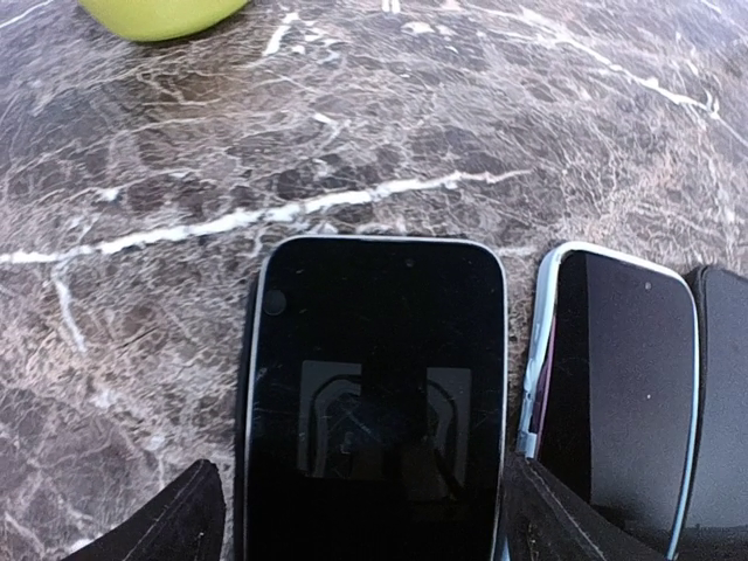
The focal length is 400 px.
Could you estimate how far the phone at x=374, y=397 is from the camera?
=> 10.5 centimeters.
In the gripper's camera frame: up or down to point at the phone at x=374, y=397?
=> Up.
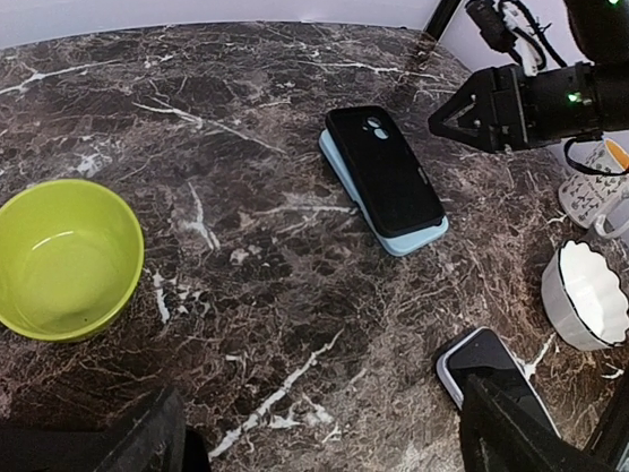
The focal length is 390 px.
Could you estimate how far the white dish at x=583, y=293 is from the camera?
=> 39.2 centimeters.
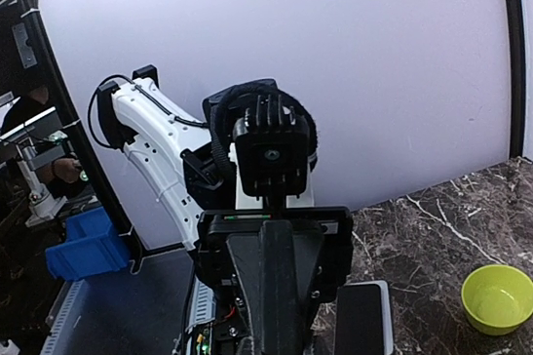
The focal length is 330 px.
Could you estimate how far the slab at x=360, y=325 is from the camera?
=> 45.2 centimeters.
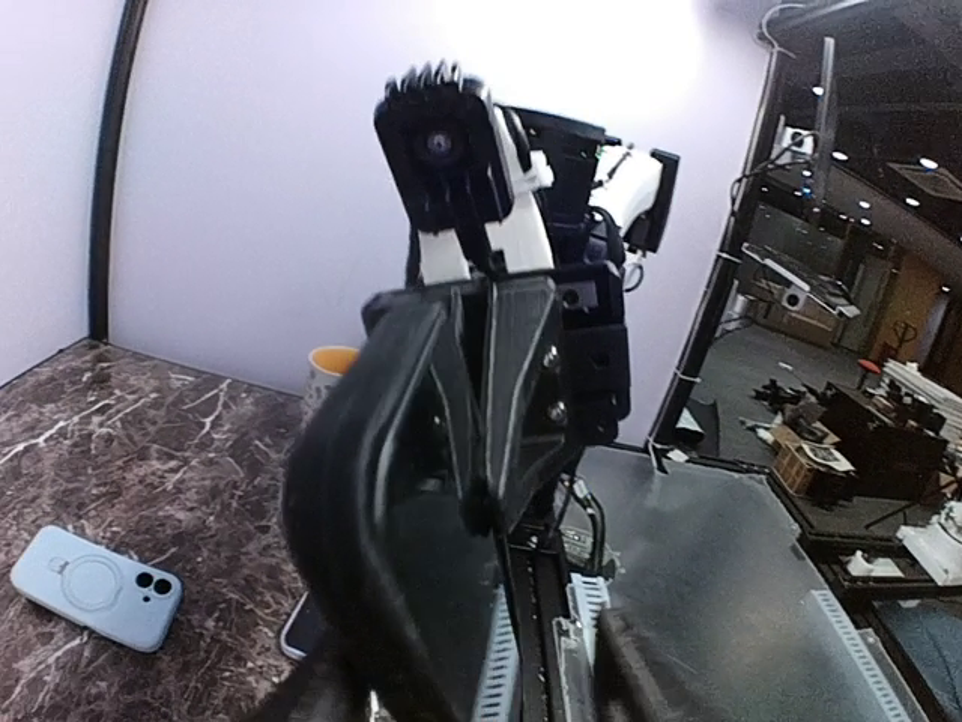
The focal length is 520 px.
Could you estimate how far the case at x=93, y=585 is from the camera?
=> 31.8 centimeters.
